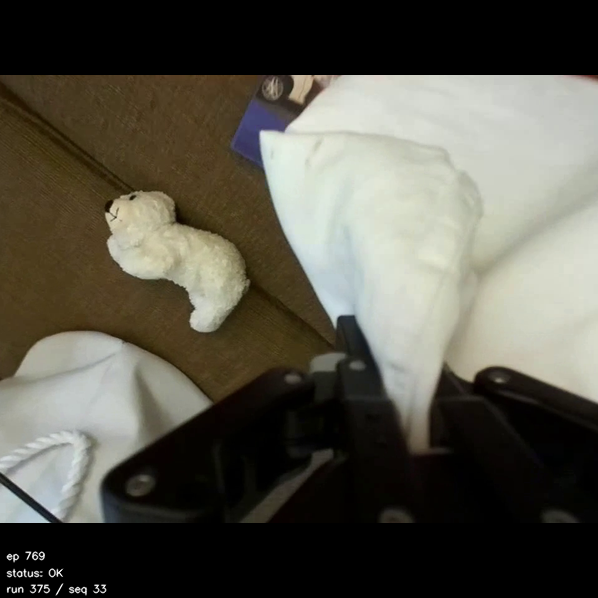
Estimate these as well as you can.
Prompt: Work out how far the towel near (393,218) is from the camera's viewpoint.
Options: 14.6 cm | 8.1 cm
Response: 14.6 cm

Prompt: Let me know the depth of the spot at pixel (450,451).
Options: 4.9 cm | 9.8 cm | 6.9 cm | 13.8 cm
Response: 9.8 cm

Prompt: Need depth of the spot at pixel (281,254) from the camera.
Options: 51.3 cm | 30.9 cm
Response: 51.3 cm

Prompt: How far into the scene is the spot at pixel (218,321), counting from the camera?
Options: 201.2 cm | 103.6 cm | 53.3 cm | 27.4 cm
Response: 53.3 cm

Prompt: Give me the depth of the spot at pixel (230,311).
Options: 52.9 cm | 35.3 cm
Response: 52.9 cm

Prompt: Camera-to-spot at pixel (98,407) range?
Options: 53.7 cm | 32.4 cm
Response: 53.7 cm

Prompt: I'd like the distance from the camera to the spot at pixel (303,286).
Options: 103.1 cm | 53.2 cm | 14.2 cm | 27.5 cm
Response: 53.2 cm

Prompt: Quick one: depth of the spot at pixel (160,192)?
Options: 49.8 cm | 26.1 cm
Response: 49.8 cm

